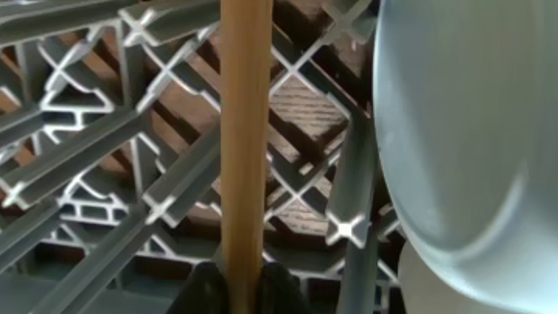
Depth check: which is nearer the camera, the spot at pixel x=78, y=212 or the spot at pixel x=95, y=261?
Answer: the spot at pixel x=95, y=261
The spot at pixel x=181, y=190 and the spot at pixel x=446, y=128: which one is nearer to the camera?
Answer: the spot at pixel x=446, y=128
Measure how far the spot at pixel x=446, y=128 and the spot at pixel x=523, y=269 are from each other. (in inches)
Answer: 1.3in
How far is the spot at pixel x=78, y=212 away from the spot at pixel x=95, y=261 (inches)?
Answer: 2.1in
